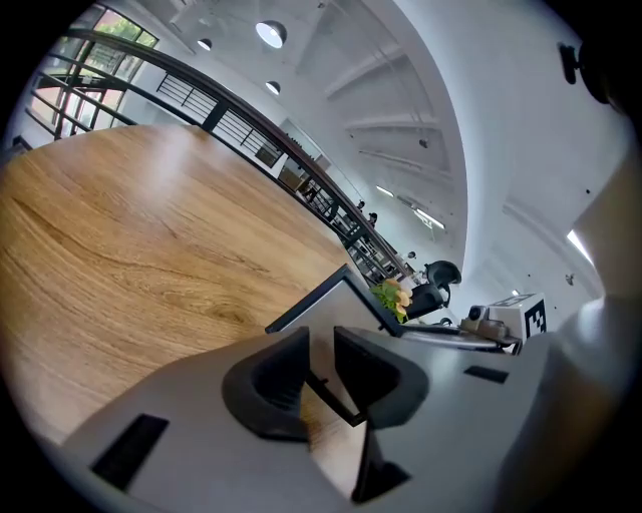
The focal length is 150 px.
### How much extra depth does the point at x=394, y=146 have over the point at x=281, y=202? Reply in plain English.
2.825 m more distance.

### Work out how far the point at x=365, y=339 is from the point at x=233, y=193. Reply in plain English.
approx 0.387 m

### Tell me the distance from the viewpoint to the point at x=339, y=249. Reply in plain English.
0.778 m from the camera.

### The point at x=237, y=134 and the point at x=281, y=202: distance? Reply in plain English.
5.580 m

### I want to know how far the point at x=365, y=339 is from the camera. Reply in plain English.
I'd say 0.081 m.

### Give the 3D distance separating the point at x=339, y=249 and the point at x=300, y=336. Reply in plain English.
Roughly 0.704 m.

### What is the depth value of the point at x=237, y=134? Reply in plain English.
Approximately 3.795 m.

